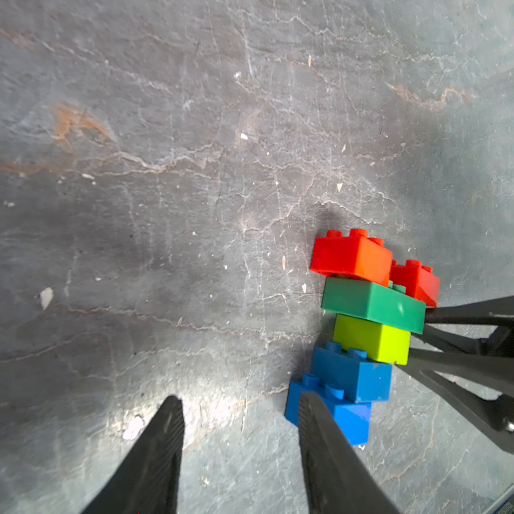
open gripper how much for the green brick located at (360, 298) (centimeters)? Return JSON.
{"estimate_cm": 1.9}
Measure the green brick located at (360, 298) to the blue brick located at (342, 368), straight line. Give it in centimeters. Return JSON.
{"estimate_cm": 3.7}
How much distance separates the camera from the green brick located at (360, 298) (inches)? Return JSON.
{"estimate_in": 6.2}
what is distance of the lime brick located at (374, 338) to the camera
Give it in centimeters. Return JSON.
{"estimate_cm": 16.2}
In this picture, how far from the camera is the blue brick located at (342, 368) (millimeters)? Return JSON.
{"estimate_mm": 157}
